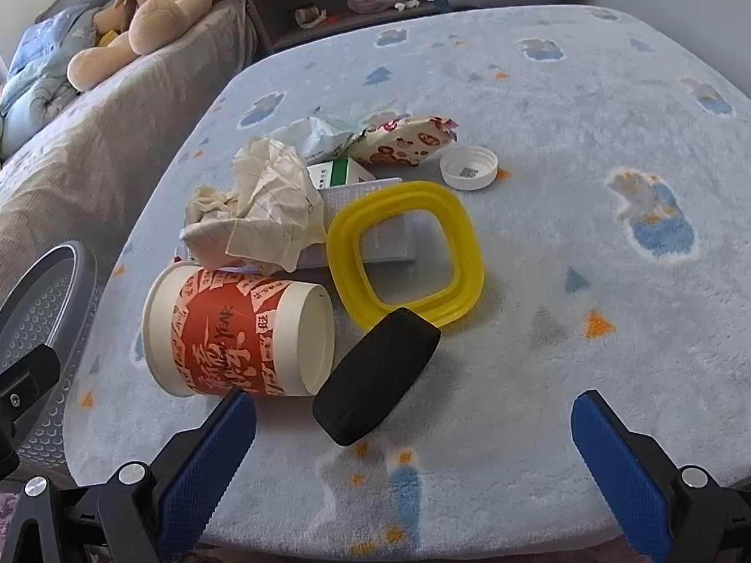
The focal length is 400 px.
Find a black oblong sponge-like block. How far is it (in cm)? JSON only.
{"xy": [369, 381], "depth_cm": 15.2}
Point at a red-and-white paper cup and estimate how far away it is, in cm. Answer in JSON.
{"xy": [219, 332], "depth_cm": 15.3}
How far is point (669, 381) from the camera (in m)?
0.156
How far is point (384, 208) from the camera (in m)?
0.191
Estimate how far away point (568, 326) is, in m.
0.187
